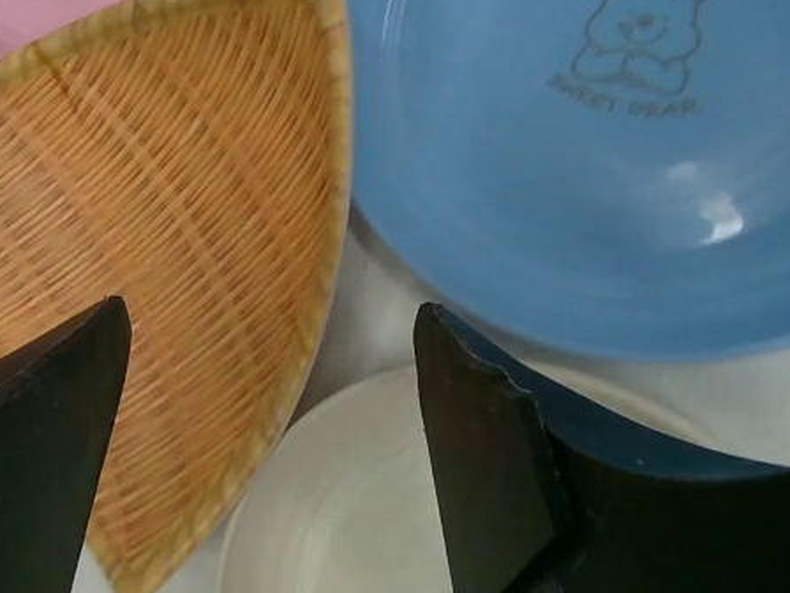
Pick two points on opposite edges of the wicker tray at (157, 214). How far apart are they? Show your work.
Physical size: about 17.8 cm
Edges: (103, 10), (262, 461)
Size in the image = sqrt((262 - 103)^2 + (461 - 10)^2) = 478 px
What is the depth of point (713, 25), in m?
0.205
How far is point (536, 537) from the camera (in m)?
0.075
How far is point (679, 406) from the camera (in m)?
0.205
